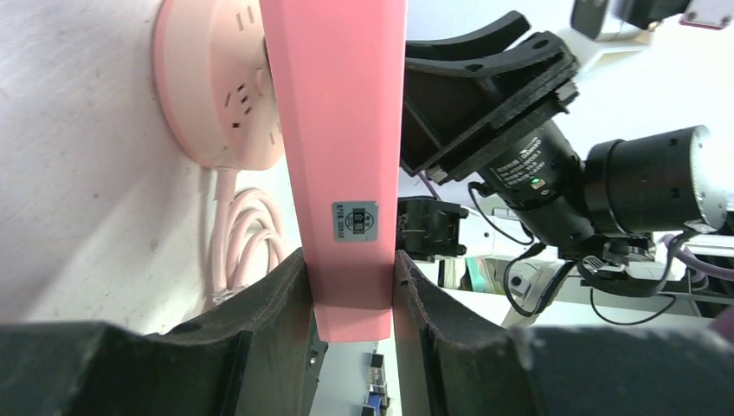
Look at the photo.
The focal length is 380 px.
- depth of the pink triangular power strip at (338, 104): 0.09 m
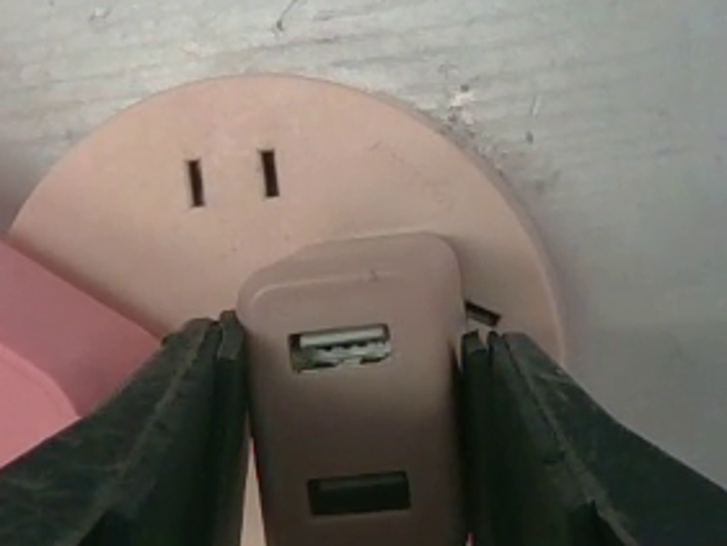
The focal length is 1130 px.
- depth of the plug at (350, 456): 0.14 m
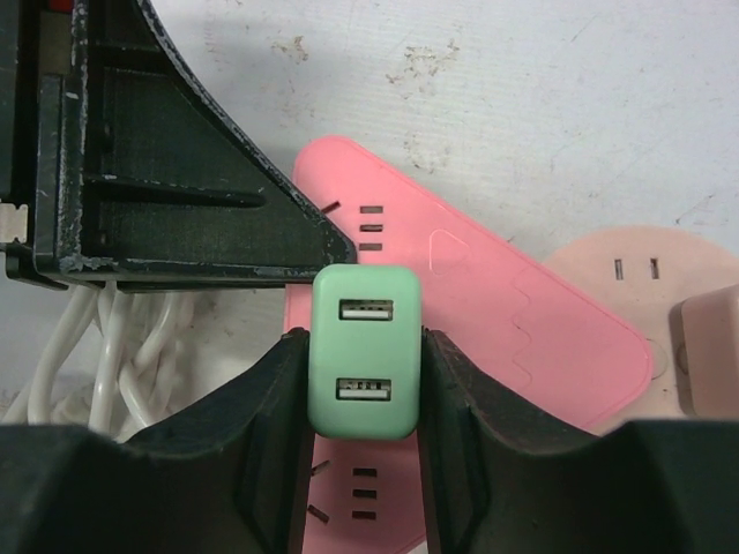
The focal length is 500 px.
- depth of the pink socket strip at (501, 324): 0.15 m
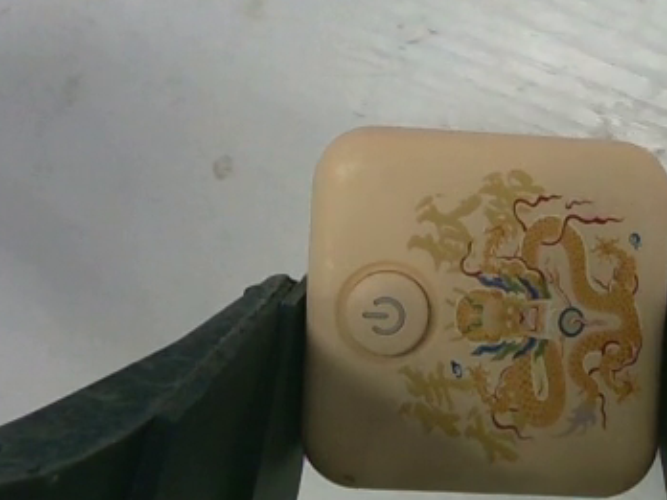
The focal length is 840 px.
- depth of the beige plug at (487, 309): 0.12 m
